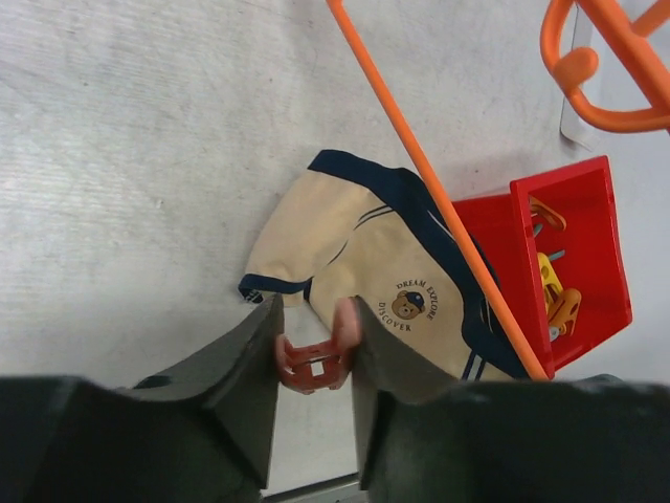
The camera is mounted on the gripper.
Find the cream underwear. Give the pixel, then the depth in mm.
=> 369,255, 259 mm
